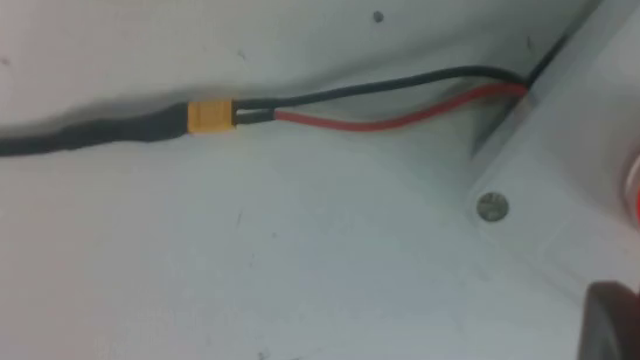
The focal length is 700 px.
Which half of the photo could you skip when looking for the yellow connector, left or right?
right
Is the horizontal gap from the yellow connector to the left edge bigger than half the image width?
no
